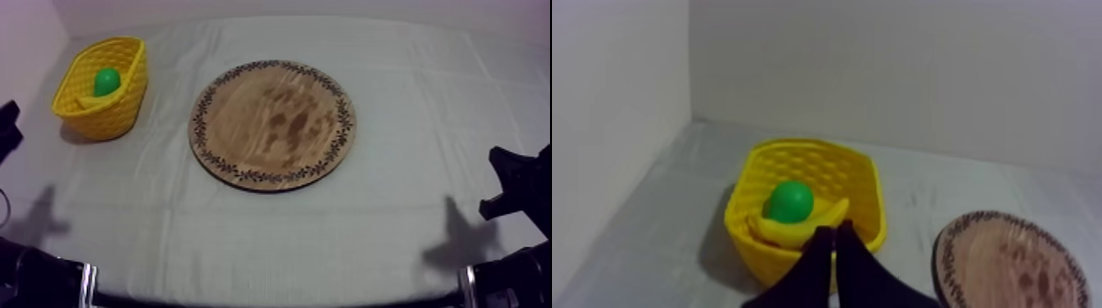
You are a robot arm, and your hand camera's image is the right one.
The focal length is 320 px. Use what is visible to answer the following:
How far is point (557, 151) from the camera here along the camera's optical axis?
295mm

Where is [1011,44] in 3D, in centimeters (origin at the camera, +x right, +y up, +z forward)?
(41.5, 25.2, 59.1)

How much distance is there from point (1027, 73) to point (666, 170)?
0.82 metres

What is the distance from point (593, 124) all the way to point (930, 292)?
54.0 cm

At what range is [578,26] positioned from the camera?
29.2 cm

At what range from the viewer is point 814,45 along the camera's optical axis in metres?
0.64

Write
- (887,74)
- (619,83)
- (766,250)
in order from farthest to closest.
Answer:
1. (887,74)
2. (619,83)
3. (766,250)

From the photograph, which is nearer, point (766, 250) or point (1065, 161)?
point (766, 250)

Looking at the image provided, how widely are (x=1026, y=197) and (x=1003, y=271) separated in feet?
0.89

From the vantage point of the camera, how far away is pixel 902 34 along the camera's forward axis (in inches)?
24.04

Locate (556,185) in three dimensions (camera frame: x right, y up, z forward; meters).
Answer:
(-0.348, -0.037, 0.296)

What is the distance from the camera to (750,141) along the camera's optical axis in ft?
2.22

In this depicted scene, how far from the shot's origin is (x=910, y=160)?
2.276ft

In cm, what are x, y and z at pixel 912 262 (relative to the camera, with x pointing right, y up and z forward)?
(12.9, -15.9, 44.6)

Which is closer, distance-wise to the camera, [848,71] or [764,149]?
[764,149]

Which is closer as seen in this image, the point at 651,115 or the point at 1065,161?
the point at 651,115

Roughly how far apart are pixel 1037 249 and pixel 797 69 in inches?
23.84

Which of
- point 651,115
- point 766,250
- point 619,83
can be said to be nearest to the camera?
point 766,250

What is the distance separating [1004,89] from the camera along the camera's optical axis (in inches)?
25.36

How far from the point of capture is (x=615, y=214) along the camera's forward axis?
438mm

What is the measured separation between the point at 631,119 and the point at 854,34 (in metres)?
0.46

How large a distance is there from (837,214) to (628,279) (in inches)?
12.52

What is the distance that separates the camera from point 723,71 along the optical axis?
0.67 m
